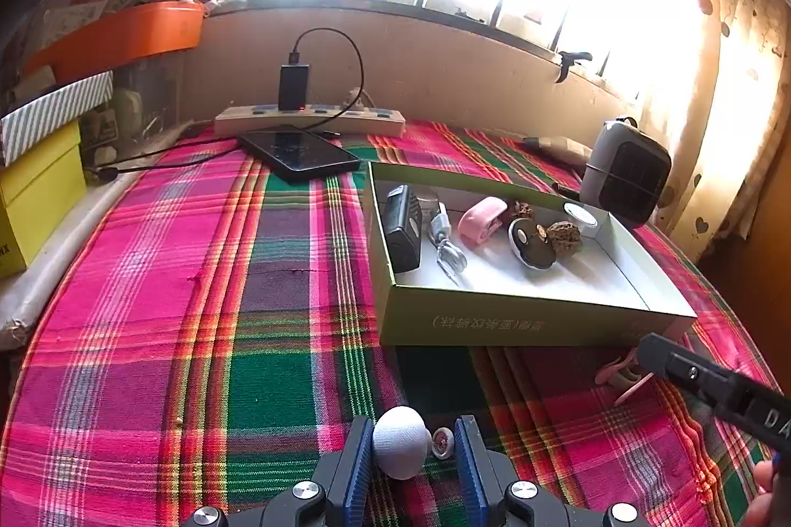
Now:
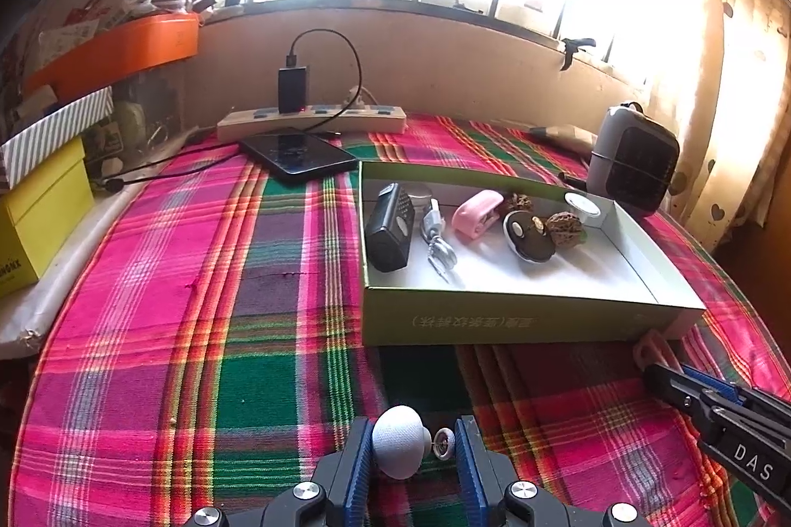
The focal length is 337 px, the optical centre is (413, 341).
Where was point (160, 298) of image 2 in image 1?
[160, 290]
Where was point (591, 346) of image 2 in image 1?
[592, 351]
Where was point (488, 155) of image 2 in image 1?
[484, 162]
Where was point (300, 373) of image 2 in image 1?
[316, 372]
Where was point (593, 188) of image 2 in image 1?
[587, 199]
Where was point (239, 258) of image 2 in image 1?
[244, 253]
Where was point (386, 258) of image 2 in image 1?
[399, 258]
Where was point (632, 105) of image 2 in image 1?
[627, 120]
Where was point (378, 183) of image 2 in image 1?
[386, 184]
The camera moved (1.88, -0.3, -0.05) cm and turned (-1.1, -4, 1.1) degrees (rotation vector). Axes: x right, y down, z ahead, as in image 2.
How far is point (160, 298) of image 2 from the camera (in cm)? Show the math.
Same point in image 1: (160, 290)
Lens distortion: too large to triangulate
Estimated depth ~ 15.7 cm
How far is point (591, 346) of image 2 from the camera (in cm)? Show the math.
Same point in image 1: (592, 351)
Lens distortion: too large to triangulate
Estimated depth ~ 18.0 cm
